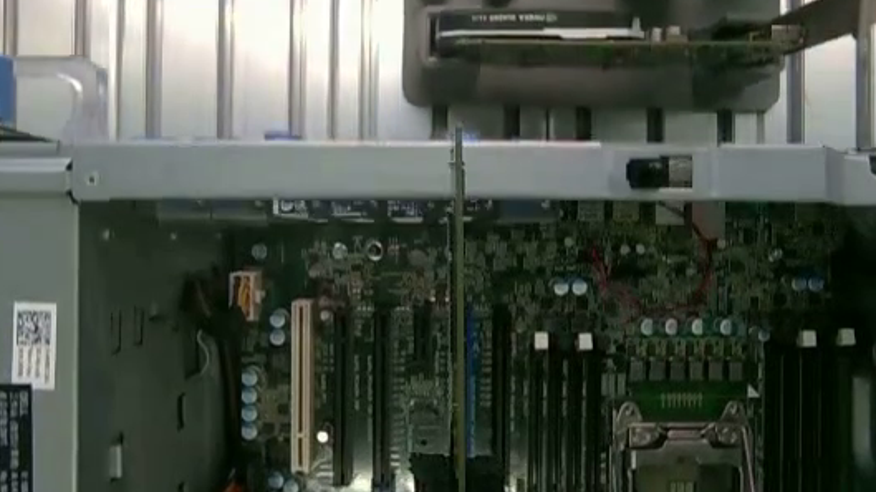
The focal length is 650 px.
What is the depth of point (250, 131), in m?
0.358
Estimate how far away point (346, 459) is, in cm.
33.6
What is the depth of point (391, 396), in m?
0.339
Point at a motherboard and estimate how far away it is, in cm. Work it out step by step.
Pixel: (623, 322)
Edge pixels: (241, 373), (769, 386)
Size in the image = √((769 - 241)² + (386 - 373)²) = 528 px
Physical size ≈ 27.6 cm
Distance from the camera = focal length · physical size / size in the image = 650 · 27.6 / 528 = 34.0 cm
